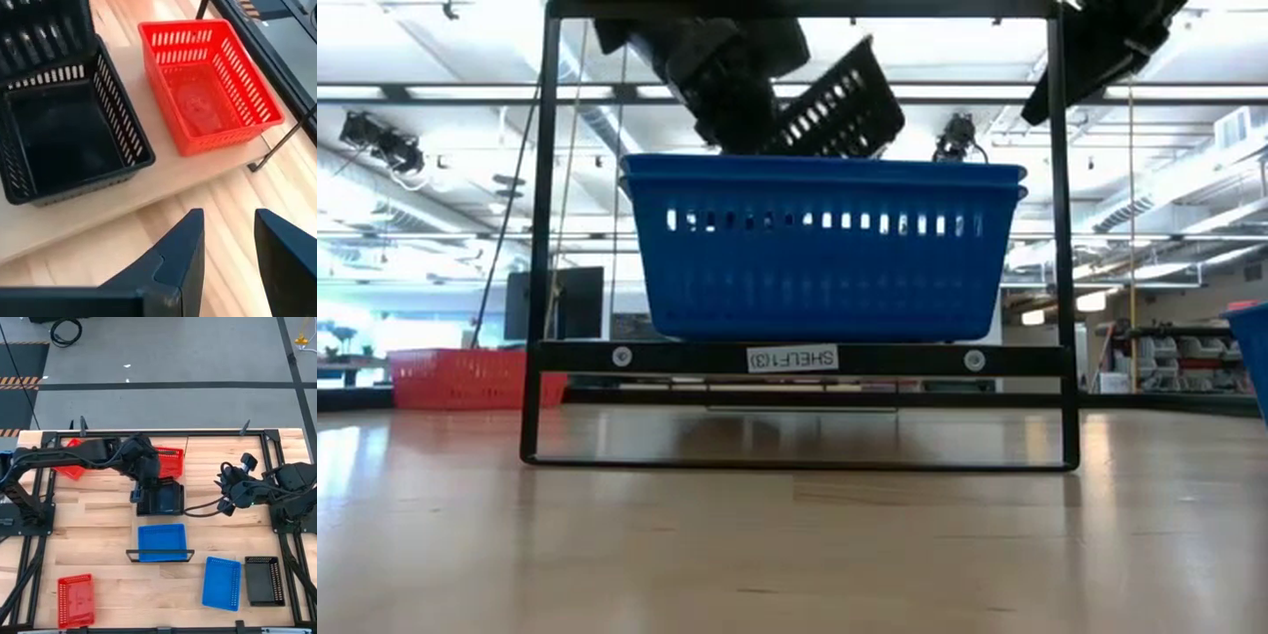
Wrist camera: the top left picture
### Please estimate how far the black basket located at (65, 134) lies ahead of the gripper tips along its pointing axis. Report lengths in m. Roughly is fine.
0.21 m.

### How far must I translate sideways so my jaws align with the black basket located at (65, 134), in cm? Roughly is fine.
15 cm to the left.

